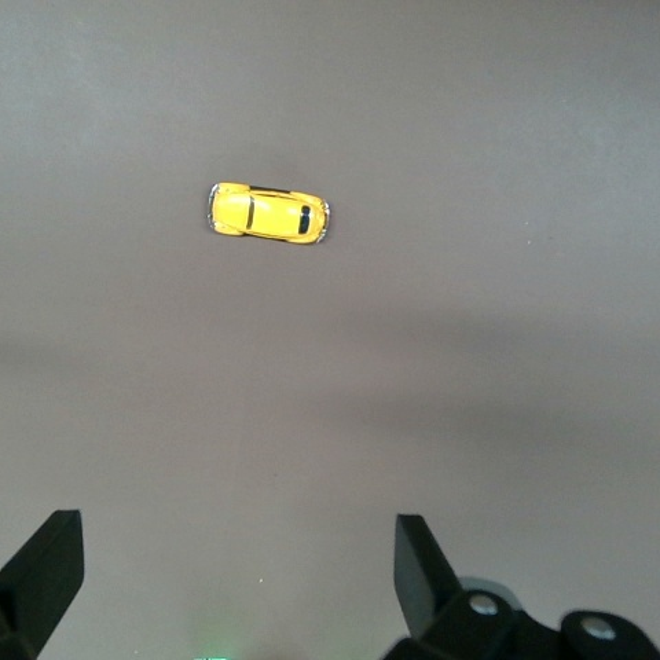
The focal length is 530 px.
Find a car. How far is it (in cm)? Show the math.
Position in the image: (268, 212)
Edges: (209, 206), (328, 221)
Apparent size = √((328 - 209)² + (221 - 206)²) = 120 px
True size ≈ 11.1 cm
Depth = focal length × true size / apparent size = 530 × 11.1 / 120 = 49.0 cm
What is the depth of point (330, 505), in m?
0.594
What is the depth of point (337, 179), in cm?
50.6
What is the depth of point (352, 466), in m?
0.582
